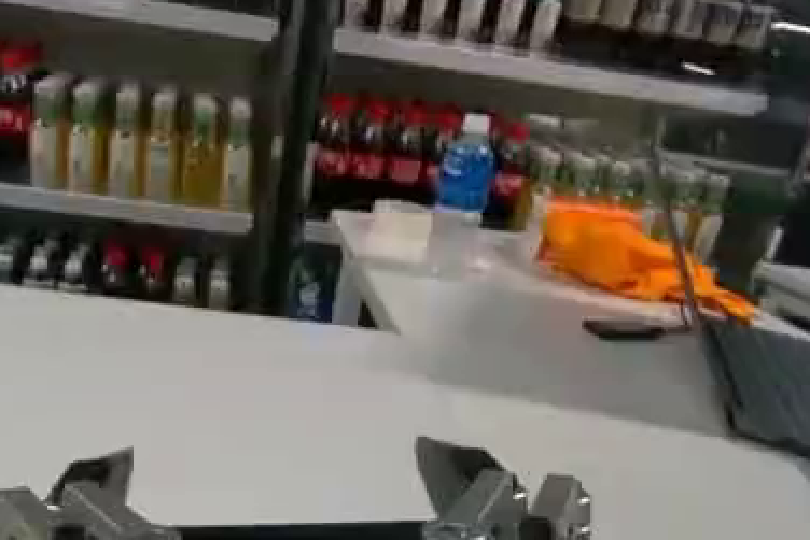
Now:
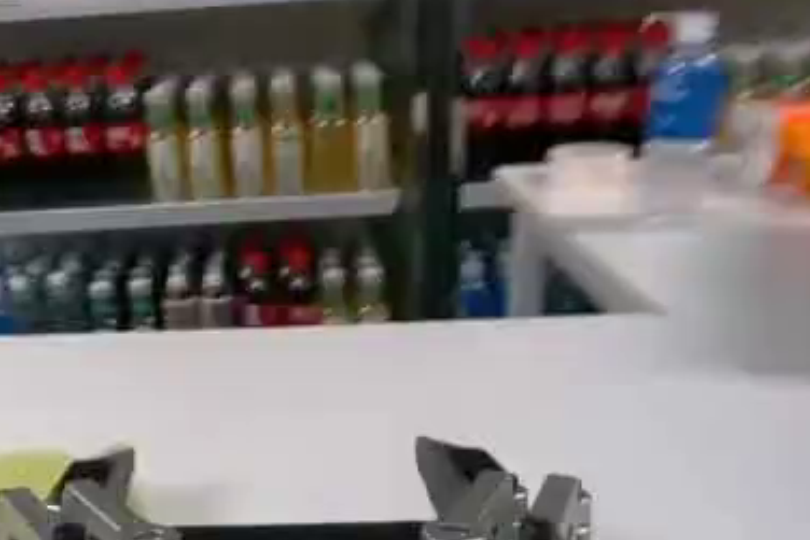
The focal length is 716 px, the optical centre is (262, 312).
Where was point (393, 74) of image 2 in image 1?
[261, 112]
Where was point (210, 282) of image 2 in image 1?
[70, 270]
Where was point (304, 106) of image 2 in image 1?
[181, 125]
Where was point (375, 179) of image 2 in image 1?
[235, 201]
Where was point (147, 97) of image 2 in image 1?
[37, 87]
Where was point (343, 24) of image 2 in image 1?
[225, 61]
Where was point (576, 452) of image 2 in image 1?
[283, 411]
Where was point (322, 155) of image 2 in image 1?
[191, 172]
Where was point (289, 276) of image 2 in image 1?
[145, 275]
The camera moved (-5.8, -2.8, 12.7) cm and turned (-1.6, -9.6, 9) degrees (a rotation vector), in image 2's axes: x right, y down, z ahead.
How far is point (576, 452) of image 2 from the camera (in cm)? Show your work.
Match in image 1: (283, 411)
Lens distortion: small
Without the rotation = (283, 411) rotated by (1.6, 9.6, -9) degrees = (418, 378)
Shift in x = 418 - 576 = -158 px
Pixels from centre = 418 - 262 = 156 px
Depth = (focal length * move right - pixels from centre * move ahead) / shift = (716 * (-5.8) - 156 * 12.7) / (-158) = (-4152.8 - 1981.2) / (-158) = -6134 / (-158) = 38.8 cm
